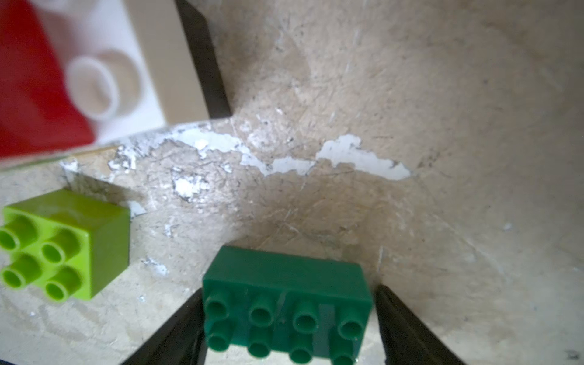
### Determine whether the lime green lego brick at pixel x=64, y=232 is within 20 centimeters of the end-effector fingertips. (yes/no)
yes

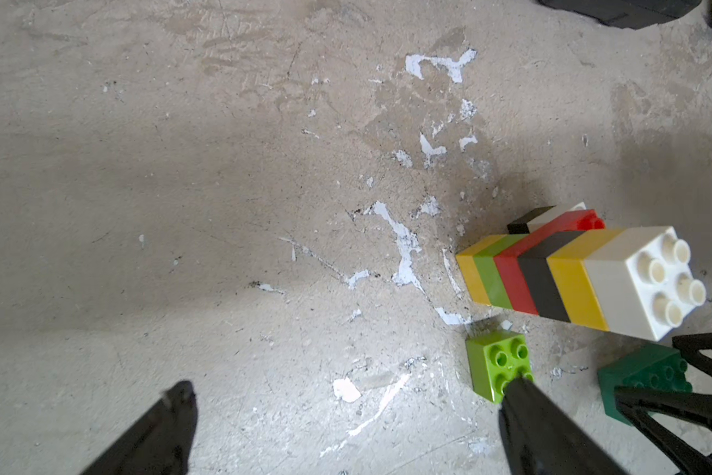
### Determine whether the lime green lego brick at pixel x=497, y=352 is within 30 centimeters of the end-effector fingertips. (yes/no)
yes

